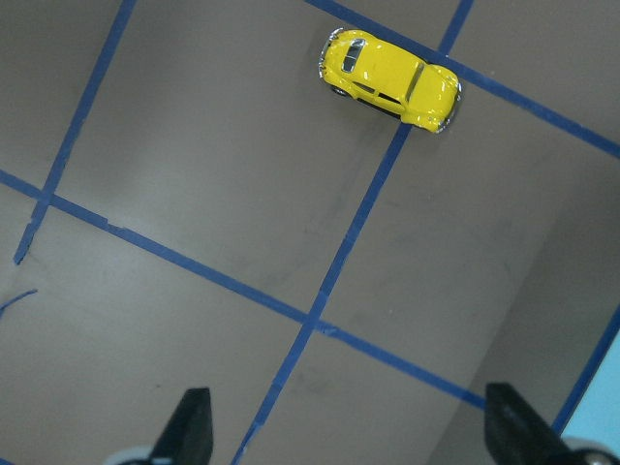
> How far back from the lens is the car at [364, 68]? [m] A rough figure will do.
0.33 meters
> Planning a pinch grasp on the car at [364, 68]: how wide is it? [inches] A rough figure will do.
2 inches
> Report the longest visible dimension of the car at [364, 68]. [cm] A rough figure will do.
11 centimeters
